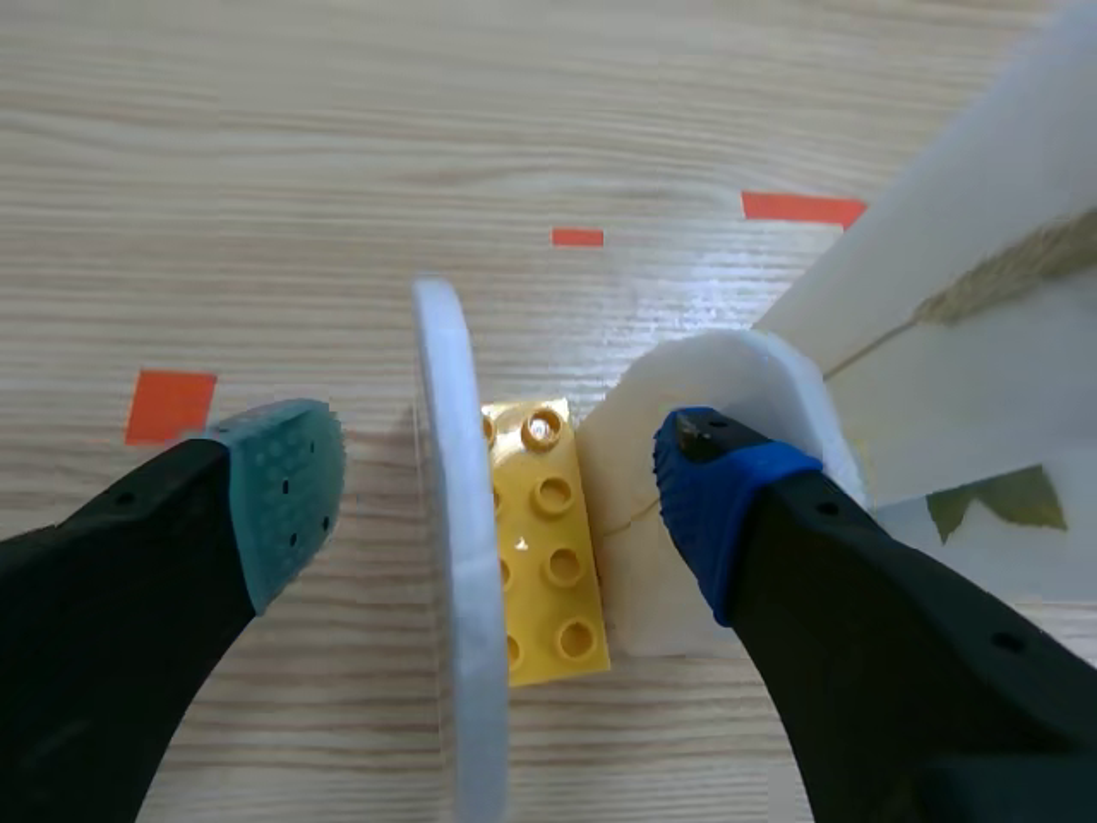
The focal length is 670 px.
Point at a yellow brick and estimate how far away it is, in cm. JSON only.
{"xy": [545, 556], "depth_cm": 15.1}
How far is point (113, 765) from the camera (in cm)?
7.8
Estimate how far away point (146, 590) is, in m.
0.084
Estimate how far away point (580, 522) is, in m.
0.155
